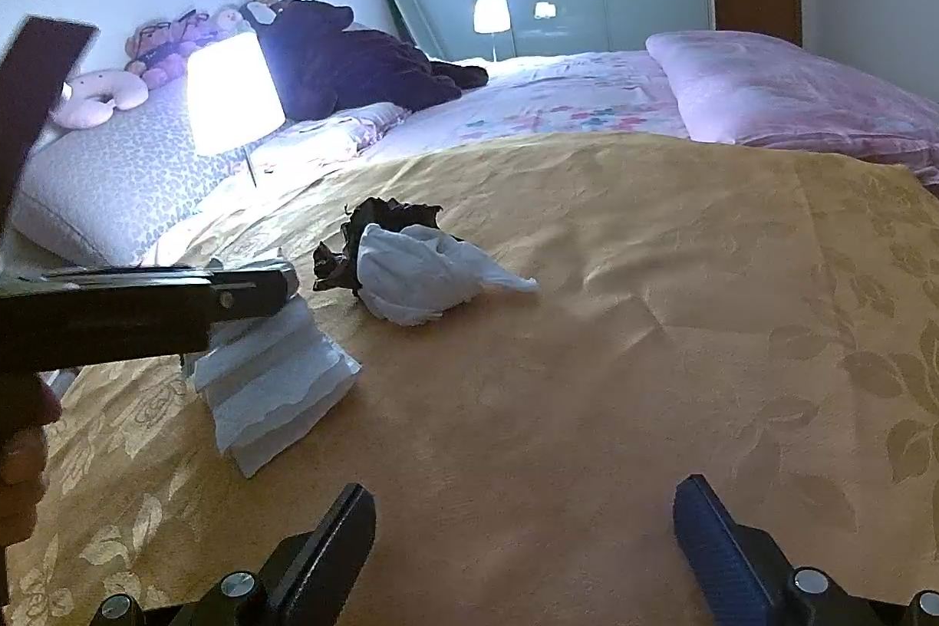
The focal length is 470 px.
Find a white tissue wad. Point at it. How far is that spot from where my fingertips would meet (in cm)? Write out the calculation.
Where the fingertips would meet: pixel (528, 499), depth ~ 12.9 cm
White tissue wad: pixel (415, 271), depth ~ 17.4 cm
Ahead = object depth - fingertip depth = 17.4 - 12.9 = 4.5 cm
Right of the fingertips ~ -4.3 cm
Down from the fingertips ~ -7.3 cm
Distance = sqrt(ahead**2 + right**2 + down**2) = sqrt(4.5**2 + (-4.3)**2 + (-7.3)**2) = 9.6 cm
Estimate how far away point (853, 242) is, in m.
0.200
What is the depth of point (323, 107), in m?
1.178
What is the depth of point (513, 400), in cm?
15.3
